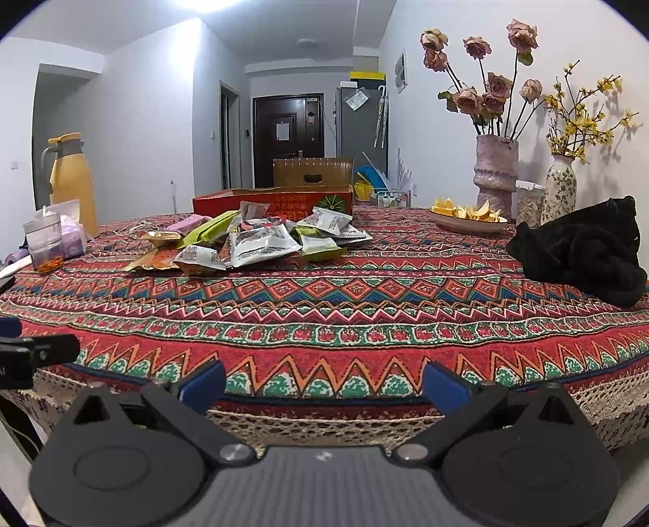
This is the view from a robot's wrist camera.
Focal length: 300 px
Roughly how far is point (456, 116) from point (545, 153) in the actual scene (m)? Use a full sentence. The distance separating point (456, 116) and point (545, 153) is roughly 0.72 m.
Depth to point (503, 350), please. Answer in m. Use a full sentence. The camera sees point (503, 350) at a depth of 0.19 m.
How distant is point (493, 144) from point (503, 350) (m)? Use a full sentence. distance from point (503, 350) to point (493, 144) is roughly 0.67 m
Taking point (545, 153) as the closer one, how much farther is point (456, 116) (m)? Use a full sentence. From the camera, point (456, 116) is more distant than point (545, 153) by 0.56 m.
